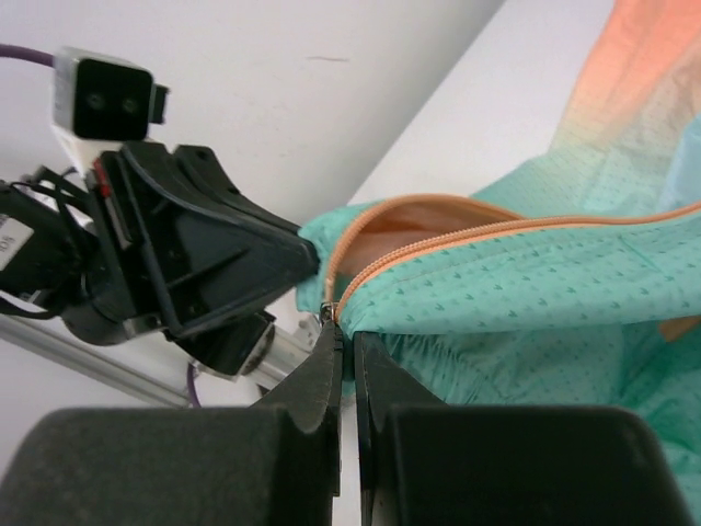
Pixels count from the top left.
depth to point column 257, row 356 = 45.0 cm.
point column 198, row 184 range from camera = 22.3 cm.
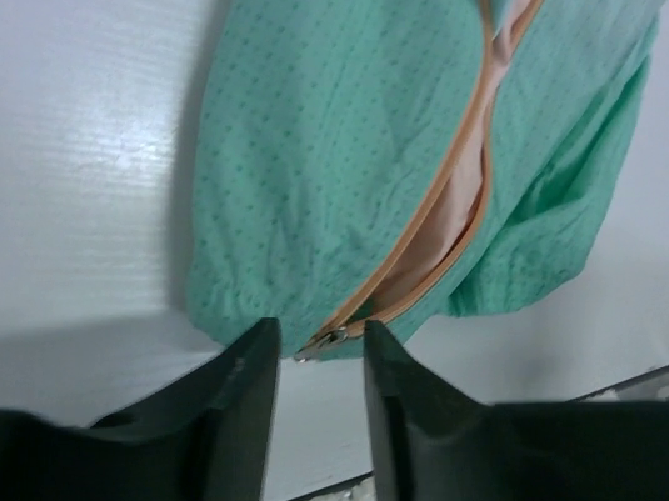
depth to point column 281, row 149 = 18.4 cm.
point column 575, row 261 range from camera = 29.9 cm.
